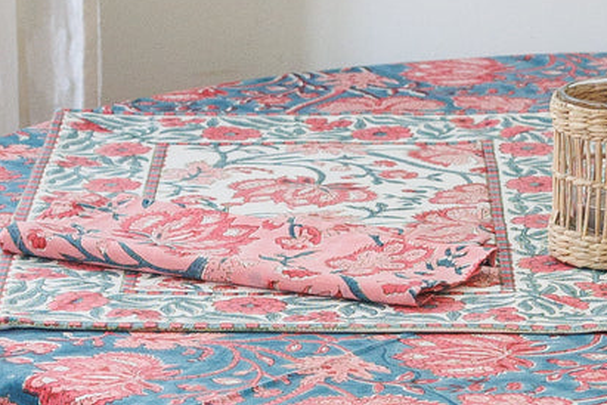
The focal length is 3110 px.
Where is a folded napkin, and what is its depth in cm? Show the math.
Location: (273, 243)
Opposite edges: (0, 234), (492, 249)
Span in pixels = √((492 - 0)² + (249 - 234)²) = 492 px
True span ≈ 32.2 cm
Distance = focal length × true span / span in pixels = 3110 × 32.2 / 492 = 203.5 cm
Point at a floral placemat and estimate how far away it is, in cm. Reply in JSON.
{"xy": [340, 164], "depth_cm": 223.6}
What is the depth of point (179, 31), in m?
2.770
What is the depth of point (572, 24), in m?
2.758
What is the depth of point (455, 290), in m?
1.957
